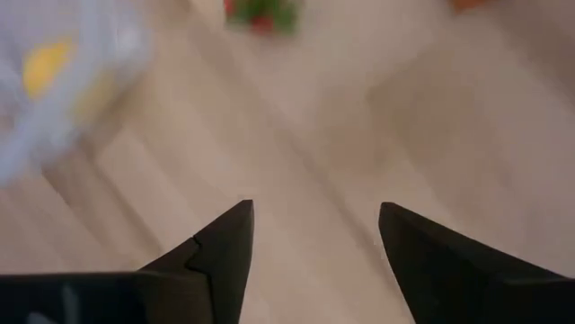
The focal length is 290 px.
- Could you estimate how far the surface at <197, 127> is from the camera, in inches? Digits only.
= 7.8
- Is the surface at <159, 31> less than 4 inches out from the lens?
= no
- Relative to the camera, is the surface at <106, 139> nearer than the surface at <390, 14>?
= no
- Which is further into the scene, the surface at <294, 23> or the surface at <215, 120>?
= surface at <215, 120>
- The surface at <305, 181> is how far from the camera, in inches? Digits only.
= 7.4
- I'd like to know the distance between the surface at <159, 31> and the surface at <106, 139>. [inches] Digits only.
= 3.5
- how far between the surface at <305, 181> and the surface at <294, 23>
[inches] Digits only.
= 3.7
